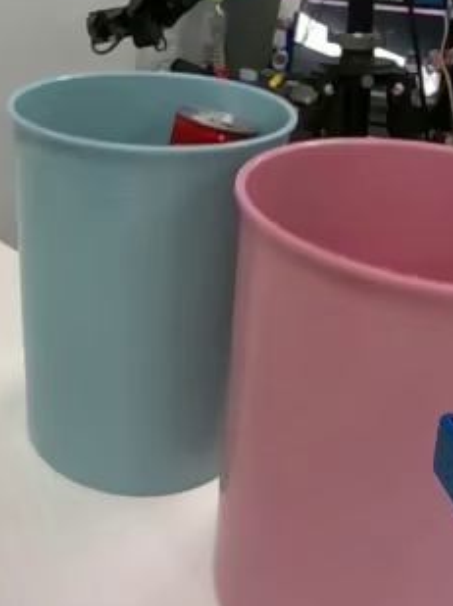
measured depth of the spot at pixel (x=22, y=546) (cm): 43.0
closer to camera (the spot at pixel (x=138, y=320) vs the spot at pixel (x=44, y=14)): spot at pixel (x=138, y=320)
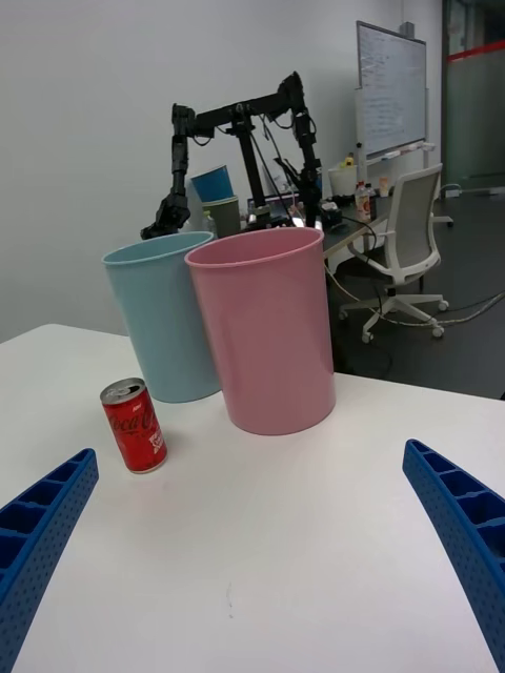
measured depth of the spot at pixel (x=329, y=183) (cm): 318.2
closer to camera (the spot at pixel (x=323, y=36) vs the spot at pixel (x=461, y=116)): spot at pixel (x=323, y=36)
